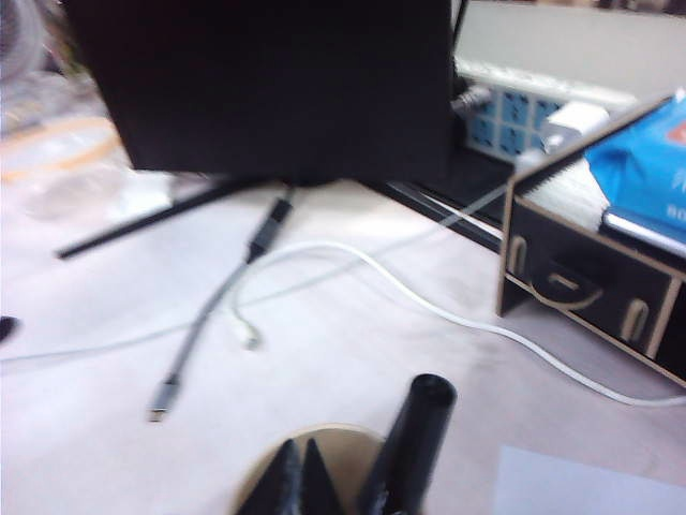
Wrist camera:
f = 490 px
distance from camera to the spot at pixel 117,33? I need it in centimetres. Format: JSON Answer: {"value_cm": 43.7}
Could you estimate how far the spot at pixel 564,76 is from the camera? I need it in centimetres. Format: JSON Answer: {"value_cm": 50.2}
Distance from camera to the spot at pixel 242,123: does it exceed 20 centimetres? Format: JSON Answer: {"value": true}
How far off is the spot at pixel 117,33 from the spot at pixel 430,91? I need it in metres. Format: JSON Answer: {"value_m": 0.283}
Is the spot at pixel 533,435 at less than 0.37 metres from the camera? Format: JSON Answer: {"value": true}
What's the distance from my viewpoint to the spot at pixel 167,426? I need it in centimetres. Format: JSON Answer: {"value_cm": 33.1}
